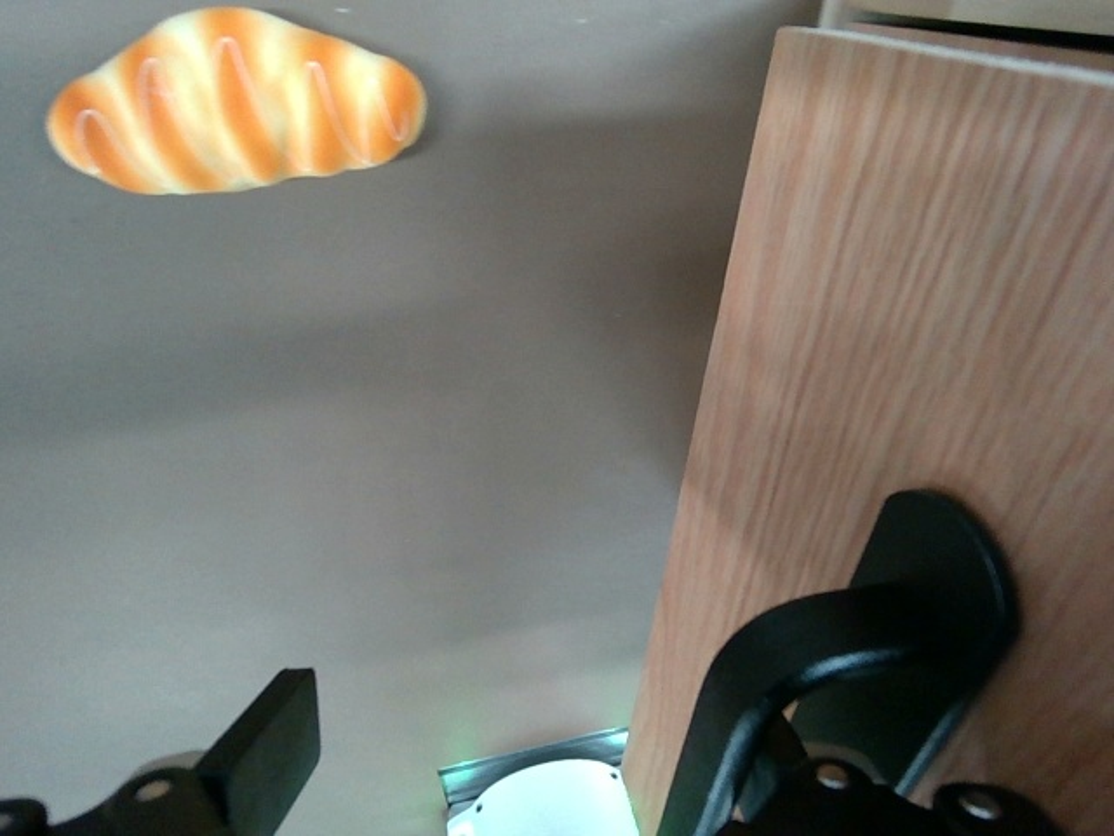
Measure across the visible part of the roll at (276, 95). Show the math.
Physical size ≈ 13.6 cm
Opposite edges: (48, 111), (421, 86)
Size in pixels = sqrt((421 - 48)^2 + (111 - 86)^2) = 374 px
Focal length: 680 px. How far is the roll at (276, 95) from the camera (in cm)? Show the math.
Depth = focal length * physical size / size in pixels = 680 * 13.6 / 374 = 24.7 cm
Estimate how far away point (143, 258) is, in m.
0.30
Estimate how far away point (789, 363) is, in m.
0.17
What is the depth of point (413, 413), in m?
0.38
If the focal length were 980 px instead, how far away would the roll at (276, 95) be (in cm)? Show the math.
Depth = focal length * physical size / size in pixels = 980 * 13.6 / 374 = 35.6 cm
